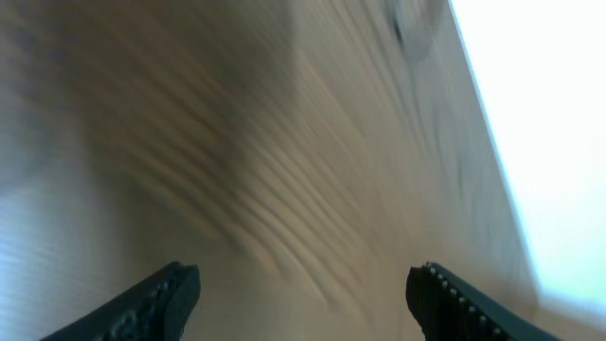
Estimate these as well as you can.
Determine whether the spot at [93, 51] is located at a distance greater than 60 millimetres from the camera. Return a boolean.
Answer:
True
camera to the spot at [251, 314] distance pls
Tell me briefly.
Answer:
Roughly 236 millimetres.
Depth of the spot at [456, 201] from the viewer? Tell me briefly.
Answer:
I'd say 455 millimetres.
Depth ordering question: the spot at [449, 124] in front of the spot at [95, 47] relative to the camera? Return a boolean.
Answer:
False
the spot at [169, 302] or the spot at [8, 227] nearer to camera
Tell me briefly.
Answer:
The spot at [169, 302] is the nearer one.
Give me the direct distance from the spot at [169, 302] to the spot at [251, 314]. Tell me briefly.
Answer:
Roughly 168 millimetres in a straight line.
